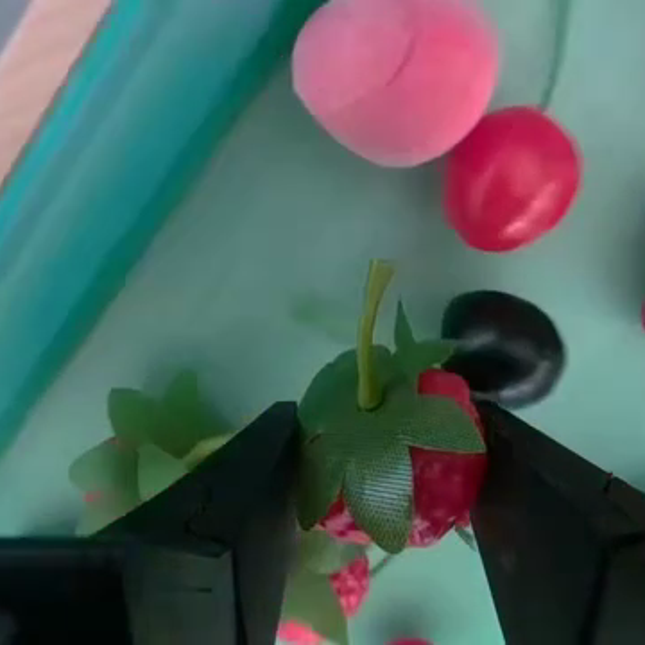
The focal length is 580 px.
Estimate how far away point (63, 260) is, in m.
0.126
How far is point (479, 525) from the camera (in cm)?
9.5
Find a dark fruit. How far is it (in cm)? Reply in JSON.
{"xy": [506, 346], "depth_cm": 11.8}
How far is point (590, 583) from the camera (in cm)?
6.3
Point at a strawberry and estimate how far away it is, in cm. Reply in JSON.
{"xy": [402, 457], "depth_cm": 8.6}
